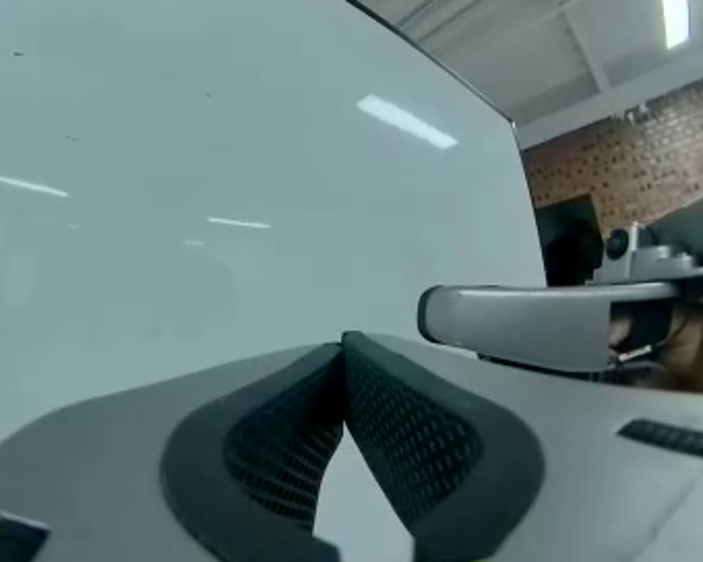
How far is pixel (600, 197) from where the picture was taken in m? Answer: 2.05
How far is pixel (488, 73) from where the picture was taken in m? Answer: 1.94
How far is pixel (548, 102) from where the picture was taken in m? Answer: 2.21
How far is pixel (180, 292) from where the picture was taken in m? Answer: 0.21
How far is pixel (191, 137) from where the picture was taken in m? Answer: 0.21
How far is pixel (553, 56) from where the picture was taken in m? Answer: 1.71
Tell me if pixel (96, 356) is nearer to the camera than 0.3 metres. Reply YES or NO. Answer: YES
